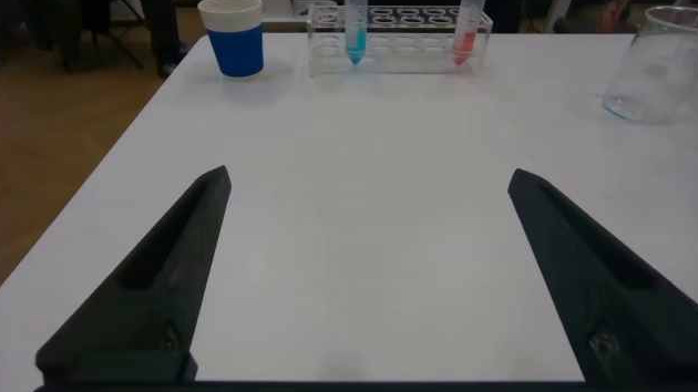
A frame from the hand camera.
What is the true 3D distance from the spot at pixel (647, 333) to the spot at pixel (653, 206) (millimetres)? around 324 millimetres
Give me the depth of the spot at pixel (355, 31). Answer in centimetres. around 45.5 centimetres
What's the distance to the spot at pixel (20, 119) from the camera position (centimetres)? around 169.6 centimetres
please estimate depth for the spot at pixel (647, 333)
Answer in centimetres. around 7.0 centimetres
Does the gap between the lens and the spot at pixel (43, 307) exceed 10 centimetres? yes
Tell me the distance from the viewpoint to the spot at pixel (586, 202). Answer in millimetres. around 321 millimetres
